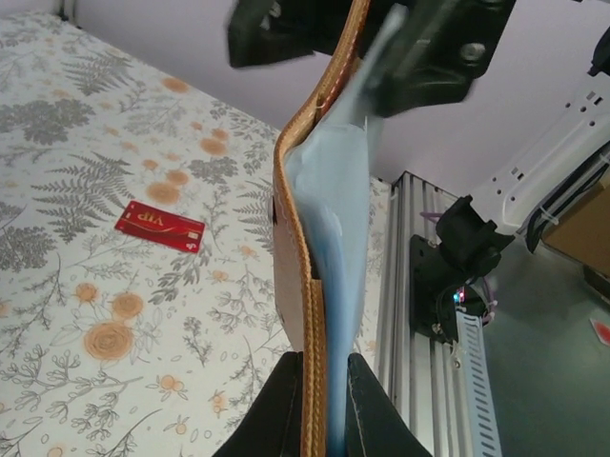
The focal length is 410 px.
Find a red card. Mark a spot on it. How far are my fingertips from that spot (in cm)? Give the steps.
Where the fingertips would meet: pixel (324, 376), depth ≈ 9.5 cm
Red card: pixel (147, 223), depth ≈ 48.1 cm
Ahead = object depth − fingertip depth = 48.1 − 9.5 = 38.6 cm
Right of the fingertips ≈ -19.9 cm
Down from the fingertips ≈ -3.9 cm
Straight-line distance = √(ahead² + right² + down²) = √(38.6² + (-19.9)² + (-3.9)²) = 43.6 cm
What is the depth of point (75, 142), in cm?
52.4
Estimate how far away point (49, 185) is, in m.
0.46
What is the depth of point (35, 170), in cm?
46.6
